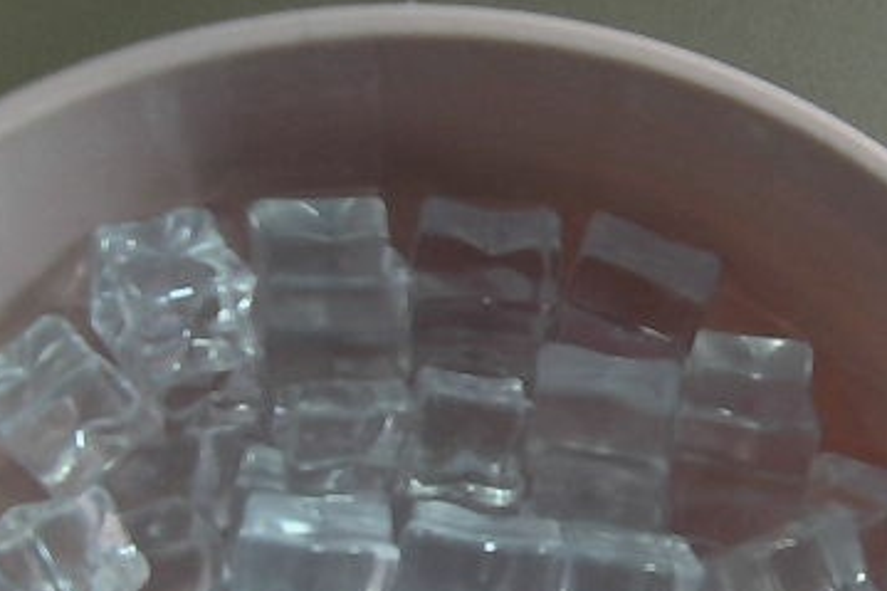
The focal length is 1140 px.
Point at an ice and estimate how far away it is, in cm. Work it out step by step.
Location: (50, 401)
Edge pixels: (3, 351), (113, 462)
Size in pixels = √((113 - 3)² + (462 - 351)²) = 156 px
Real size ≈ 2.2 cm
Distance = focal length × real size / size in pixels = 1140 × 2.2 / 156 = 16.1 cm
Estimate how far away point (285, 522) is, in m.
0.172
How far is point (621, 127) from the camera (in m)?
0.148
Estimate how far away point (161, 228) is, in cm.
16.5
